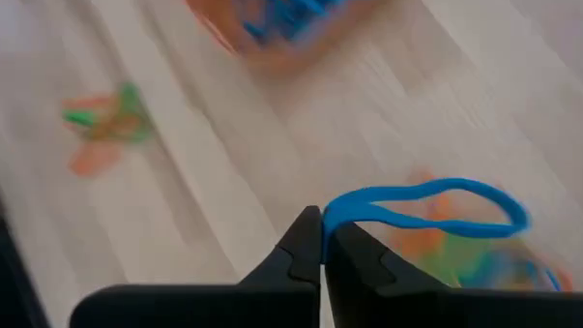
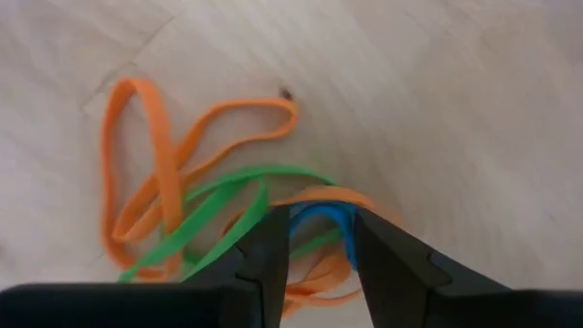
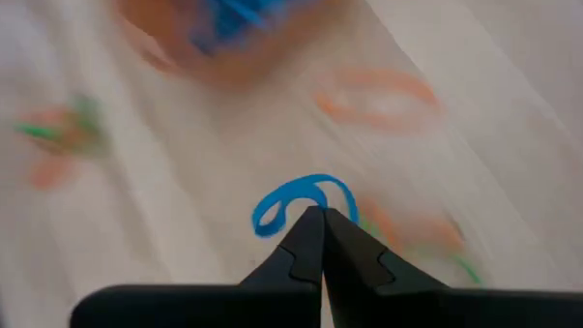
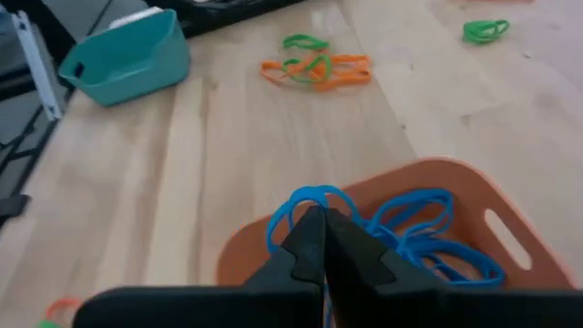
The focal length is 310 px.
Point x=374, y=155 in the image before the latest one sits 21 centimeters from the camera.
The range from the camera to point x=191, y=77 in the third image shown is 26 centimeters.
